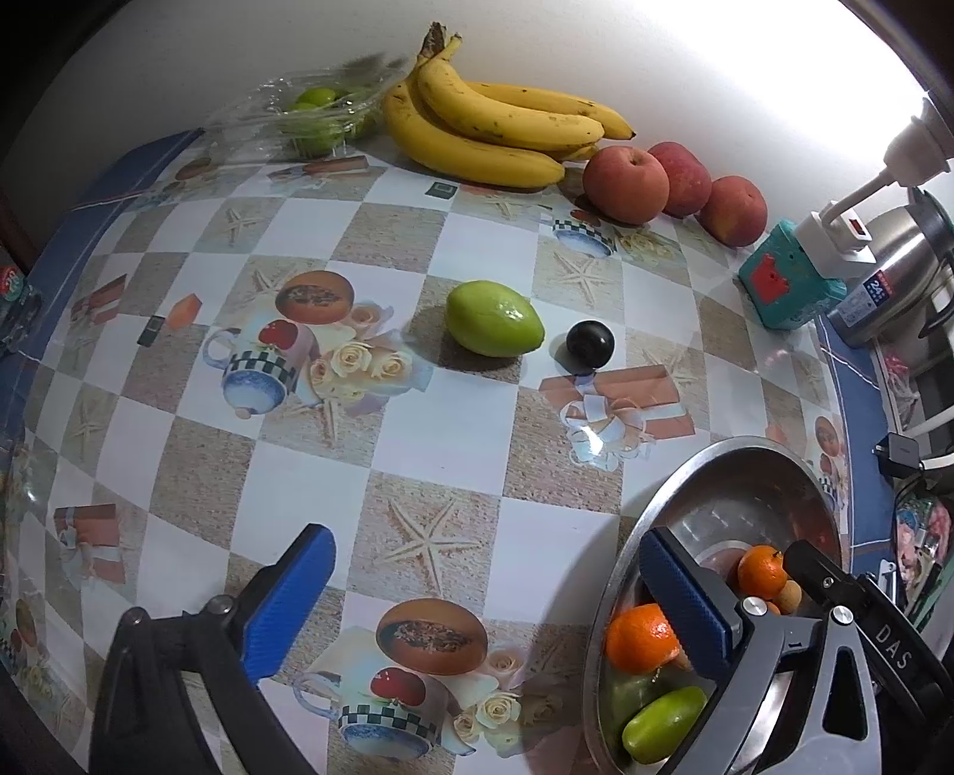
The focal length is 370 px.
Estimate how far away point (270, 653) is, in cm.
6.1
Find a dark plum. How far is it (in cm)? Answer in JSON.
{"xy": [589, 344], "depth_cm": 19.7}
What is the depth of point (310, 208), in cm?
22.4
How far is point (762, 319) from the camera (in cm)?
26.5
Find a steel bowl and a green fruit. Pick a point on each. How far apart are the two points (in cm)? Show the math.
Steel bowl: pixel (650, 513), depth ≈ 15.6 cm
Green fruit: pixel (493, 326), depth ≈ 17.8 cm
Difference across the image ≈ 11.6 cm
Depth difference = 17.8 − 15.6 = 2.2 cm
Total distance = √(difference across the image² + depth difference²) = √(11.6² + 2.2²) = 11.8 cm
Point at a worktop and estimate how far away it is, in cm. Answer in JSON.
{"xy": [454, 430], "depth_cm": 18.9}
